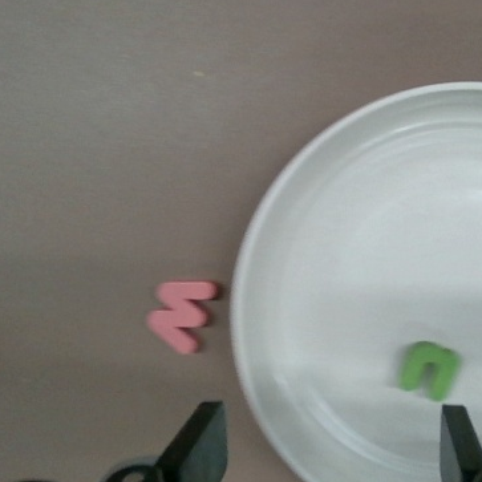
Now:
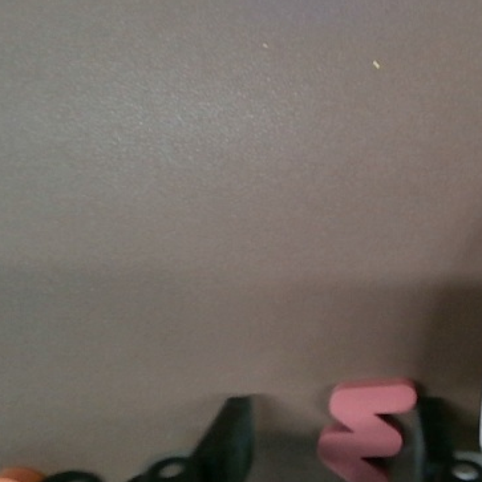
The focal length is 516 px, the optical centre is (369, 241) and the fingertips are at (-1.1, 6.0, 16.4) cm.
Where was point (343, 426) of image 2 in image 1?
[164, 306]
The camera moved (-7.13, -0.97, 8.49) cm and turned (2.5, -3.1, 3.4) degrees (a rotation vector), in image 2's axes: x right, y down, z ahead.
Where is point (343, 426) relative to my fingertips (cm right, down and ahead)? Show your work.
Match in image 1: (164, 306)
Lens distortion: small
Corrected for the turn = (164, 306) rotated by (-2.5, 3.1, -3.4) degrees = (199, 339)
Shift in x = 199 − 343 = -144 px
Pixels from centre = 199 − 369 = -170 px
Depth = (focal length × move right − pixels from centre × move ahead) / shift = (516 × (-7.13) − (-170) × 8.49) / (-144) = (-3679.08 − (-1443.3)) / (-144) = -2235.78 / (-144) = 15.5 cm
Right of the camera = (x − centre x) × depth / focal length = (343 − 369) × 15.5 / 516 = -0.8 cm
Down from the camera = (y − centre y) × depth / focal length = (426 − 241) × 15.5 / 516 = 5.6 cm
From the fingertips = (right, down, depth) − fingertips = (-0.8, 5.6, 15.5) − (-1.1, 6.0, 16.4) = (0.3, -0.4, -0.9) cm
Would closing now pinch that exact spot? yes
